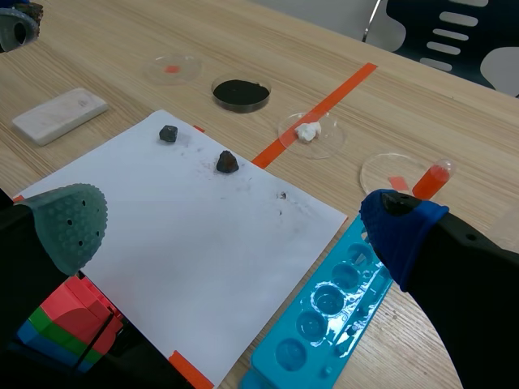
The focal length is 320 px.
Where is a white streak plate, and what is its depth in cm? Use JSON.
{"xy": [61, 115], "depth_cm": 40.6}
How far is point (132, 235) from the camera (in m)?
0.318
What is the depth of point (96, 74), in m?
0.492
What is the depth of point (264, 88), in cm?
48.1
